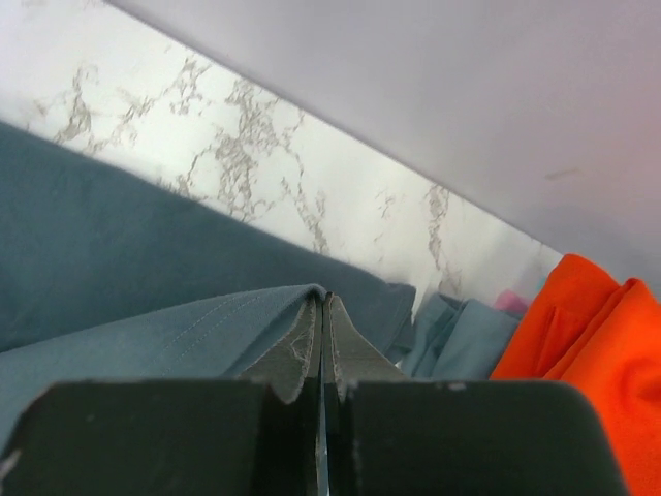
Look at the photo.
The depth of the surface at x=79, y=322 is 23.6 cm.
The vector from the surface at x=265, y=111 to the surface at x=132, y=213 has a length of 11.7 cm.
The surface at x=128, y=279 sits 24.7 cm from the camera.
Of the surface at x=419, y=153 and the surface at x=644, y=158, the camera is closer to the surface at x=644, y=158.
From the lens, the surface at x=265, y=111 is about 29.3 cm away.
